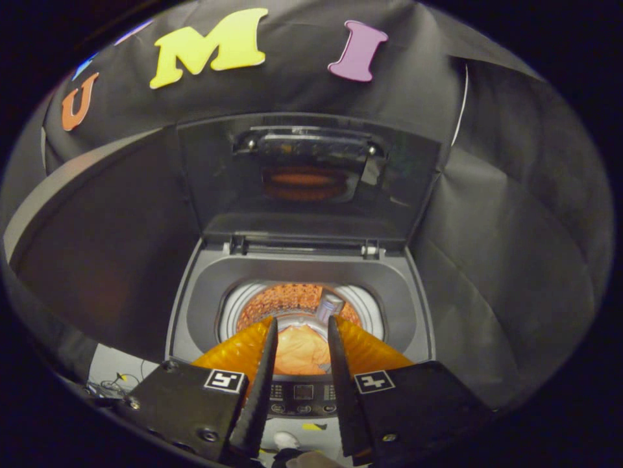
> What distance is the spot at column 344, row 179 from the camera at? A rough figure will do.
258 mm
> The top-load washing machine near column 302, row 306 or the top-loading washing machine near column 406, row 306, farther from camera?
The top-load washing machine
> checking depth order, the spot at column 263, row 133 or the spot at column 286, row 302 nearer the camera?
The spot at column 263, row 133
